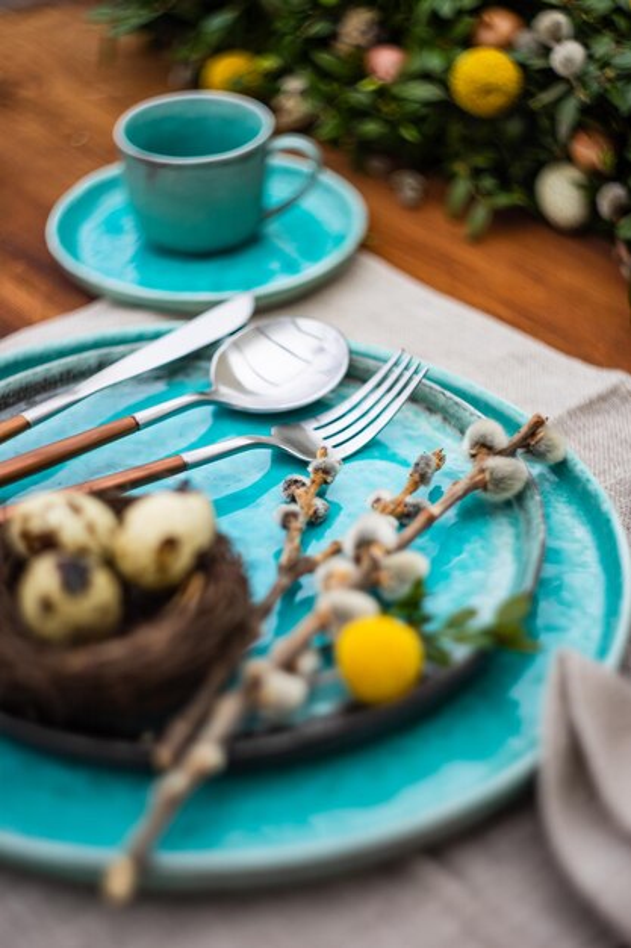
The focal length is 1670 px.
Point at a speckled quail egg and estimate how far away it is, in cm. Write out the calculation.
Position in the image: (68, 598)
Endpoints: (18, 586), (121, 611)
Span in pixels = √((121 − 18)² + (611 − 586)²) = 106 px
Real span ≈ 3.1 cm
Depth = focal length × real span ÷ span in pixels = 1670 × 3.1 ÷ 106 = 48.8 cm
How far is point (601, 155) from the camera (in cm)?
75.5
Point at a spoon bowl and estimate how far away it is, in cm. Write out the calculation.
Position in the image: (279, 365)
Endpoints: (211, 382), (347, 349)
Span in pixels = √((347 − 211)² + (382 − 349)²) = 140 px
Real span ≈ 5.4 cm
Depth = focal length × real span ÷ span in pixels = 1670 × 5.4 ÷ 140 = 64.4 cm
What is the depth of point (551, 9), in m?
0.770
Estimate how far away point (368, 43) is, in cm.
82.9
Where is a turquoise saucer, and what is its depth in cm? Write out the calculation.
Position in the image: (209, 279)
Endpoints: (49, 249), (363, 233)
Span in pixels = √((363 − 49)² + (249 − 233)²) = 314 px
Real span ≈ 14.3 cm
Depth = focal length × real span ÷ span in pixels = 1670 × 14.3 ÷ 314 = 76.1 cm
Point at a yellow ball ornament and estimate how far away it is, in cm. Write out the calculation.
Position in the image: (379, 657)
Endpoints: (341, 632), (415, 683)
Span in pixels = √((415 − 341)² + (683 − 632)²) = 90 px
Real span ≈ 2.7 cm
Depth = focal length × real span ÷ span in pixels = 1670 × 2.7 ÷ 90 = 50.1 cm
